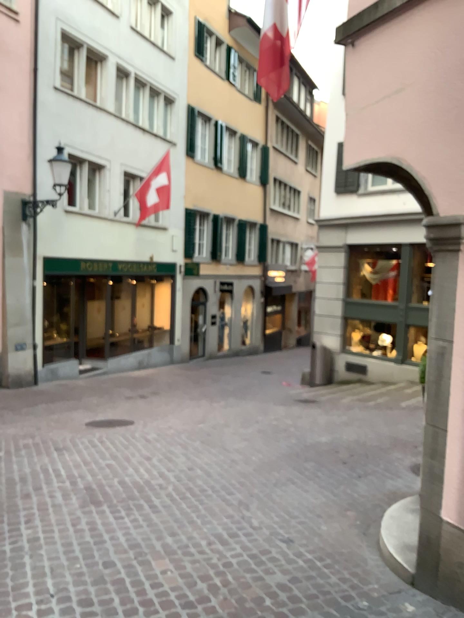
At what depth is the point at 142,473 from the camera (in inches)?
195

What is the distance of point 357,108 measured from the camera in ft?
12.3

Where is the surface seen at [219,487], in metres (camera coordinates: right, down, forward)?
(-0.12, 1.63, 4.72)

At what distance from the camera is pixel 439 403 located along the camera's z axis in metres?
3.02

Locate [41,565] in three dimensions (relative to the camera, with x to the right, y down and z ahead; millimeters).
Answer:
(-1211, 1628, 3303)

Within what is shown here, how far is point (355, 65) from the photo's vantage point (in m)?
3.79

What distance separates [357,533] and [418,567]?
0.74 meters

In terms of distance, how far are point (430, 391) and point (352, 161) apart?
65.2 inches

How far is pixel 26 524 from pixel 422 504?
9.05 feet

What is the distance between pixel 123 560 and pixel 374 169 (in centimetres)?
306

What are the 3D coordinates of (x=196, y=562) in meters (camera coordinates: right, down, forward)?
(-0.24, 1.66, 3.40)

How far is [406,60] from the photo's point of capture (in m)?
3.30

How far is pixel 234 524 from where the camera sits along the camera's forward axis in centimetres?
400

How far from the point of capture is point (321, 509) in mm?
4367

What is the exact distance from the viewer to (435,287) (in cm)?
300

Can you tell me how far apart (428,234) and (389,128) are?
86 cm

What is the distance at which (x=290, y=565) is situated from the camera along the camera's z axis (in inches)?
135
